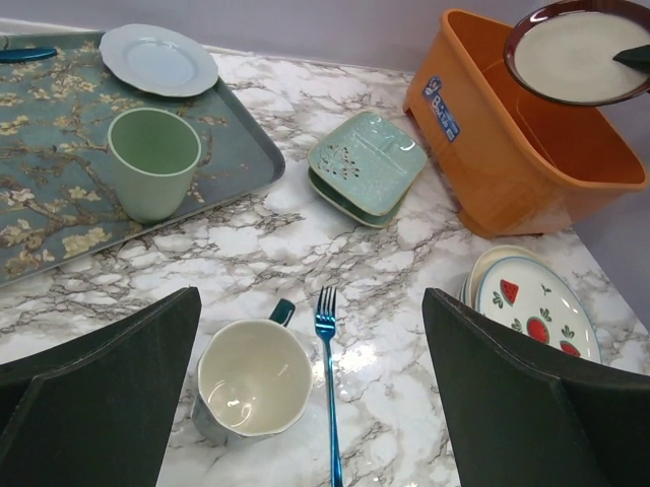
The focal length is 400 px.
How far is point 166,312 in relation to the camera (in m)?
0.120

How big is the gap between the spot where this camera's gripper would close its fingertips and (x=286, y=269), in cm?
32.4

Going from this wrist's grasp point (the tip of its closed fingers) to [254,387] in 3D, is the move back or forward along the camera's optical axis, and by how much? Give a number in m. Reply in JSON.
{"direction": "forward", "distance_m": 0.214}

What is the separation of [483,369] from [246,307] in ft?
1.169

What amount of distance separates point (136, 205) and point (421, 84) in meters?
0.514

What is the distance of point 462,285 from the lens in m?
0.517

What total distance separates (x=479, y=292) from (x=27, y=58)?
0.614 m

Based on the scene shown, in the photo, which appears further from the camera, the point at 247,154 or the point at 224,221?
the point at 247,154

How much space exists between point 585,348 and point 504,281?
0.475 feet

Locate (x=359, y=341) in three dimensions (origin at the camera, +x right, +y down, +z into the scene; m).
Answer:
(0.036, 0.107, 0.457)

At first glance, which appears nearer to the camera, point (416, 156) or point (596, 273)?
point (416, 156)

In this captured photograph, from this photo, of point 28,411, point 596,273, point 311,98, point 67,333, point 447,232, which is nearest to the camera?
point 28,411

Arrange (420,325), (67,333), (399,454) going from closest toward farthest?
(67,333), (399,454), (420,325)

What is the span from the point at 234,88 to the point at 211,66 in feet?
0.145

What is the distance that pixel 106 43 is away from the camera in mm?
516

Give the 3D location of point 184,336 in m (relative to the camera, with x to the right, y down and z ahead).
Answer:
(-0.049, 0.030, 0.135)

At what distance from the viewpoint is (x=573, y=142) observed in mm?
709

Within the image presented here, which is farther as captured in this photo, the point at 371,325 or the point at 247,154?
the point at 247,154

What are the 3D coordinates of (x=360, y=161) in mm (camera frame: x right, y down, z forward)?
(47, -127, 585)

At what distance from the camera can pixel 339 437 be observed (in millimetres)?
392

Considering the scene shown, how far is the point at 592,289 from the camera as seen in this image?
27.03 inches

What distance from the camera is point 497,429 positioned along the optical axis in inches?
3.40

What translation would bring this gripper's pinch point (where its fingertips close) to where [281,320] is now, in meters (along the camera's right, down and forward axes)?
(-0.031, 0.040, 0.178)

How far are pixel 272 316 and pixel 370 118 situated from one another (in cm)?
42.2

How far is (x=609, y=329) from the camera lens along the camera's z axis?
0.647 metres

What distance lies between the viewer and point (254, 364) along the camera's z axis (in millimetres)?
342

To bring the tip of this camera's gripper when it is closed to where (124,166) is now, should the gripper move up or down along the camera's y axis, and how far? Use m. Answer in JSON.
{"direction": "up", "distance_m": 0.088}
